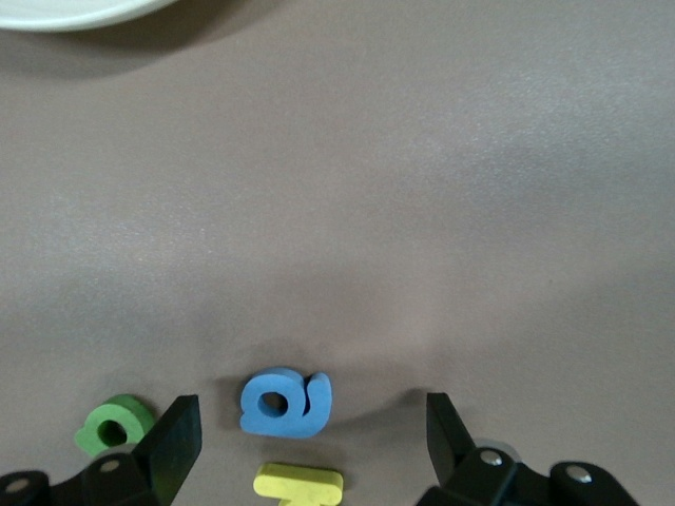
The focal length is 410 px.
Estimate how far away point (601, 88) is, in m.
0.144
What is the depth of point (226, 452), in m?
0.160
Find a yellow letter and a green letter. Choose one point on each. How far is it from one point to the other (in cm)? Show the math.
Yellow letter: at (299, 483), depth ≈ 15.0 cm
Green letter: at (114, 424), depth ≈ 16.1 cm
Offset in the image plane ≈ 7.6 cm
Depth offset = 16.1 - 15.0 = 1.1 cm
Distance = sqrt(offset in the image plane^2 + depth offset^2) = sqrt(7.6^2 + 1.1^2) = 7.7 cm
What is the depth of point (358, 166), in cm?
15.0
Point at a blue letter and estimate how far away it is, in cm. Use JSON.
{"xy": [285, 402], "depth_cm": 15.6}
